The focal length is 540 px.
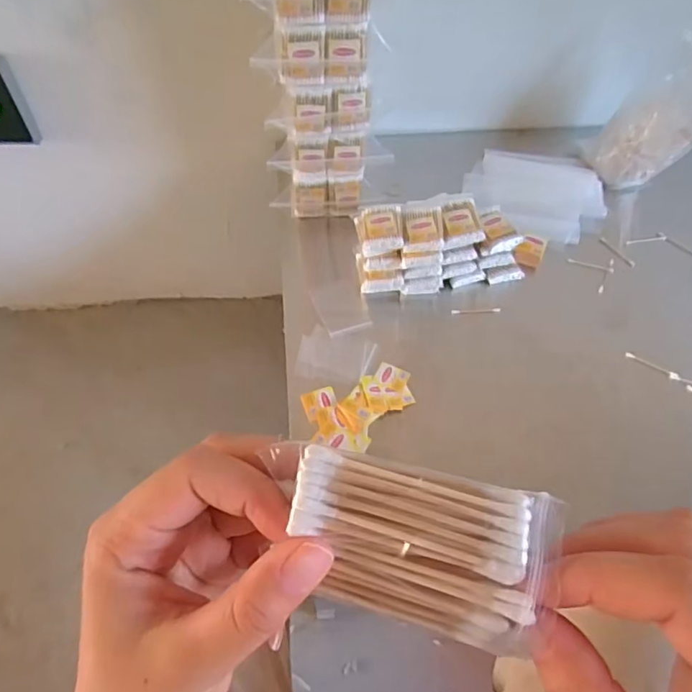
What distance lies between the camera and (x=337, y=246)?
37.39 inches

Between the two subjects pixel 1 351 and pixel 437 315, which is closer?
pixel 437 315

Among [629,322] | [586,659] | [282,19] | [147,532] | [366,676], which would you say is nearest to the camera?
[586,659]

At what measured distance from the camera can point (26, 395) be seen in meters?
1.179

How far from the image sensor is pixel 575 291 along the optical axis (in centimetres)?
81.6

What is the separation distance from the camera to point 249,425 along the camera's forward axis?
1.196 metres

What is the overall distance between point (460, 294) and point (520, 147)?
1.276 ft

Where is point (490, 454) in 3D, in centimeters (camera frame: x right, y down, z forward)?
(18.2, 13.6, 67.7)

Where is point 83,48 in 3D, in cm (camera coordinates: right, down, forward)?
(-40.8, -46.1, 85.6)

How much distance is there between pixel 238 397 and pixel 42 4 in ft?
2.529

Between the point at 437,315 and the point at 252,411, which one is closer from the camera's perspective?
the point at 437,315

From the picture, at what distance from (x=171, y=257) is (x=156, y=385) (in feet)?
1.028

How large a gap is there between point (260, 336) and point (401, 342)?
0.568 meters

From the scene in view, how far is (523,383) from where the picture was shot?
72.7cm

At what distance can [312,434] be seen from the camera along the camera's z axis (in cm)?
69.2

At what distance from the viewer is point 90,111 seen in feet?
3.241

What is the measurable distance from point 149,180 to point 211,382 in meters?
0.453

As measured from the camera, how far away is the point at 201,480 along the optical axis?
0.177 meters

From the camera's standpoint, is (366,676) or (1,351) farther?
(1,351)

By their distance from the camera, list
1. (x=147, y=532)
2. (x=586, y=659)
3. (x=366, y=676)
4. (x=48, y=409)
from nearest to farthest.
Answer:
1. (x=586, y=659)
2. (x=147, y=532)
3. (x=366, y=676)
4. (x=48, y=409)

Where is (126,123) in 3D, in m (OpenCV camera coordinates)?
(-0.393, -0.398, 0.984)

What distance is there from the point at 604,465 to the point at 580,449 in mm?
36

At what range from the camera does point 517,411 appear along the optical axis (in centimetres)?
70.3
